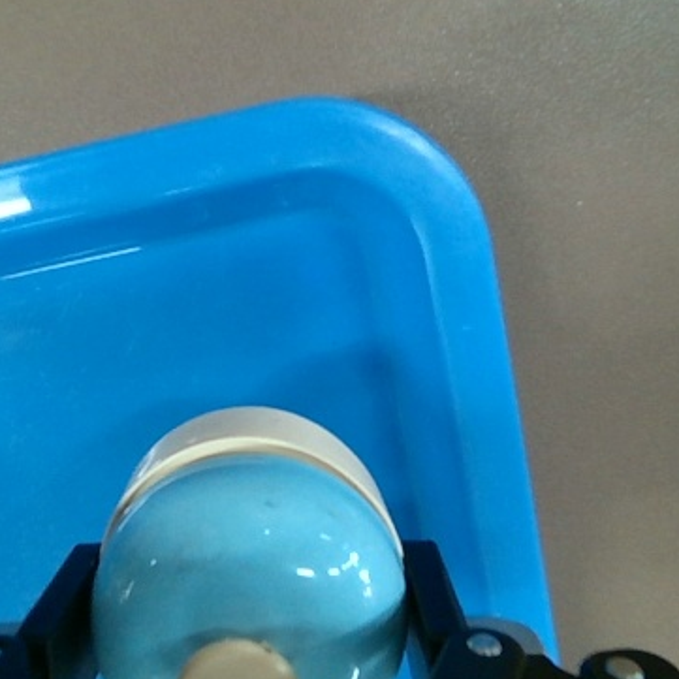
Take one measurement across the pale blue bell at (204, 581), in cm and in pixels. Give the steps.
Physical size ≈ 5.5 cm
Endpoints: (94, 581), (405, 581)
Size in the image = 405 − 94 = 311 px
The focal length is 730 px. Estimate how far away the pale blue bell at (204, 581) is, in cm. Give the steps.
Depth = focal length × physical size ÷ size in the image = 730 × 5.5 ÷ 311 = 12.9 cm
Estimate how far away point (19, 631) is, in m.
0.120
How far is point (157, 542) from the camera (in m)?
0.123
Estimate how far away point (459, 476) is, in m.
0.163
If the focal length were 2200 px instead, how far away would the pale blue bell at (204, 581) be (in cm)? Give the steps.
Depth = focal length × physical size ÷ size in the image = 2200 × 5.5 ÷ 311 = 38.9 cm
